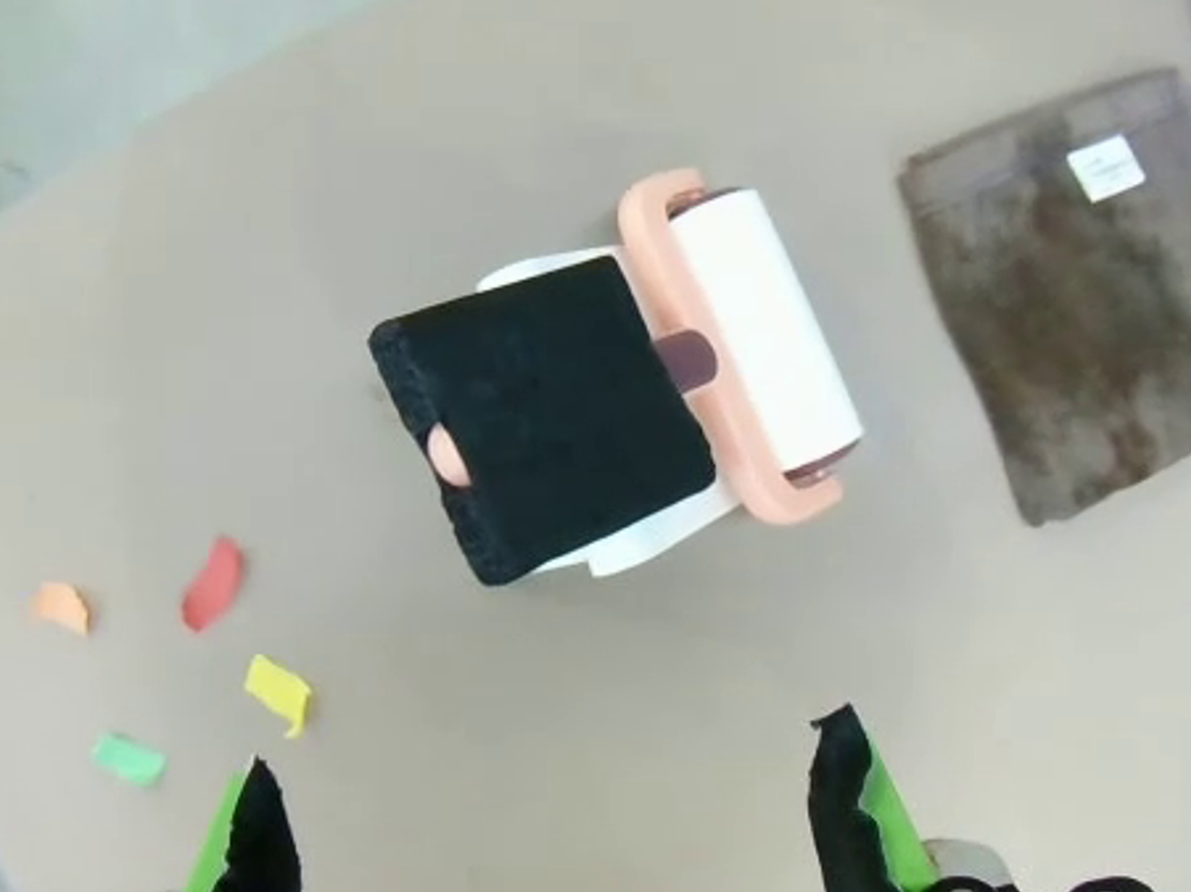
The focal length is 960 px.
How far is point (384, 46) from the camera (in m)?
0.41
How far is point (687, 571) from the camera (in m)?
0.39
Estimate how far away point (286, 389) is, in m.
0.42
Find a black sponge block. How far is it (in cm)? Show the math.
Pixel: (542, 376)
Opposite edges: (487, 291), (602, 535)
Apparent size = sqrt((602 - 487)^2 + (535 - 291)^2) = 270 px
True size: about 7.8 cm
Depth = focal length * true size / apparent size = 960 * 7.8 / 270 = 27.7 cm
